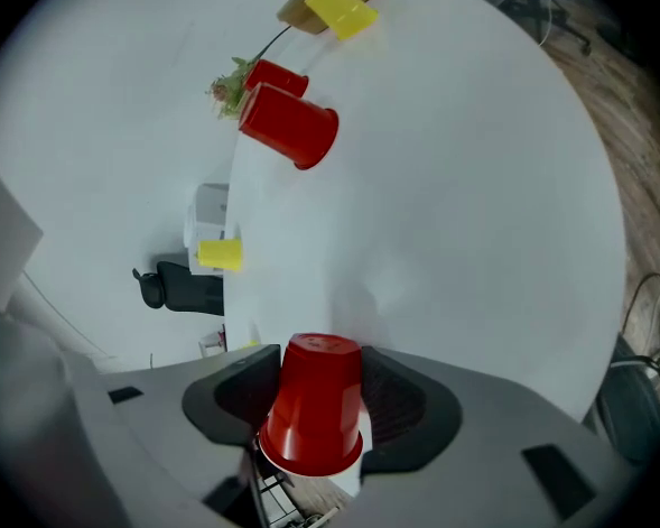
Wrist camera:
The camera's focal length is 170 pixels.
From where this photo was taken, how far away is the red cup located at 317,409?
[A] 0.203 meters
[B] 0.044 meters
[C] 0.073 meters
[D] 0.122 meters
C

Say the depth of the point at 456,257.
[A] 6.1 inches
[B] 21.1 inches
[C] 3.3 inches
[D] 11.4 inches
C

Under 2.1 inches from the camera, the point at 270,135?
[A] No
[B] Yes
A

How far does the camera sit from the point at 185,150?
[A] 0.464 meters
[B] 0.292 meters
A

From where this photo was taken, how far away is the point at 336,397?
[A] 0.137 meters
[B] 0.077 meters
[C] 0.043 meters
B

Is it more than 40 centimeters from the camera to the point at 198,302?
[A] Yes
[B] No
A

